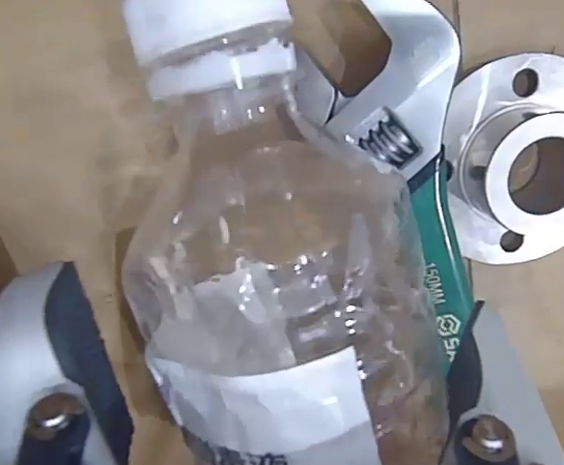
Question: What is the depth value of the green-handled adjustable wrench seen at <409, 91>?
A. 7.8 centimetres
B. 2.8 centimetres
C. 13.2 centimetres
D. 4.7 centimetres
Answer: C.

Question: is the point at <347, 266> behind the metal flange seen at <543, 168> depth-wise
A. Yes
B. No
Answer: B.

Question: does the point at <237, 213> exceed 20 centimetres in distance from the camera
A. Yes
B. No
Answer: B.

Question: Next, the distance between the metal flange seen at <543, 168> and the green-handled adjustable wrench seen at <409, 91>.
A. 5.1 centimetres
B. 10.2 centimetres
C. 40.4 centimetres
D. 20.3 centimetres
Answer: A.

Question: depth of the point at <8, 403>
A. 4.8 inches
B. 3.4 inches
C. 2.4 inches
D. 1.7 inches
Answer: B.

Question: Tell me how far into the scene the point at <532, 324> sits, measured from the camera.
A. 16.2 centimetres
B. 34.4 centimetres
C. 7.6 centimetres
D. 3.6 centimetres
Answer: A.

